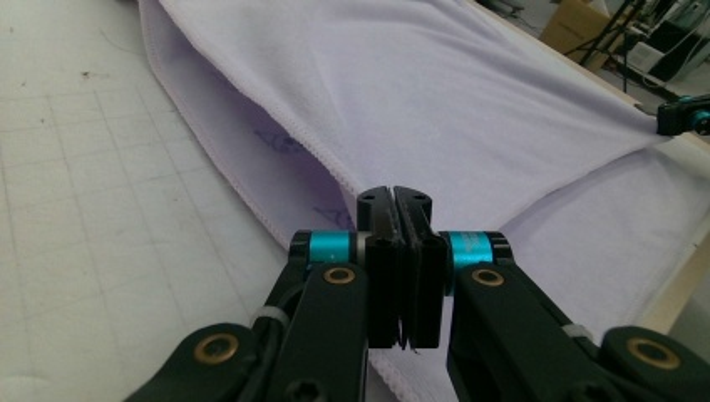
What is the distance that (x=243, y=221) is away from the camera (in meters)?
0.16

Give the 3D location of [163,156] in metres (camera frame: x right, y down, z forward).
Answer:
(-0.092, -0.021, 0.173)

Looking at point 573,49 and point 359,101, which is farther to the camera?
point 573,49

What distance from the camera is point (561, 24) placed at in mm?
2560

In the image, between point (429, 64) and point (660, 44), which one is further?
point (660, 44)

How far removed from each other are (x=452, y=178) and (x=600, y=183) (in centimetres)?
13.2

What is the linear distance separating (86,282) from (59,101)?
0.11 metres

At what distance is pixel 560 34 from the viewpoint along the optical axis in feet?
8.47

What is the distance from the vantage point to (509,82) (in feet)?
1.13

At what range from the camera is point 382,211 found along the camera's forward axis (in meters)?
0.10

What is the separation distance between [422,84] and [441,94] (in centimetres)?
1.7

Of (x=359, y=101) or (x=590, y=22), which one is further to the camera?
(x=590, y=22)

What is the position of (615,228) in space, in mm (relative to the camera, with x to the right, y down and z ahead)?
(169, 18, 234)

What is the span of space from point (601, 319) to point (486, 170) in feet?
0.35

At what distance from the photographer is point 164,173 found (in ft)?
0.54

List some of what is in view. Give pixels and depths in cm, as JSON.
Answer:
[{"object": "cloth", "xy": [419, 82], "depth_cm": 29.1}]

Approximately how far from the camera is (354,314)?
6.1 centimetres

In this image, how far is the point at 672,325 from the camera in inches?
7.27
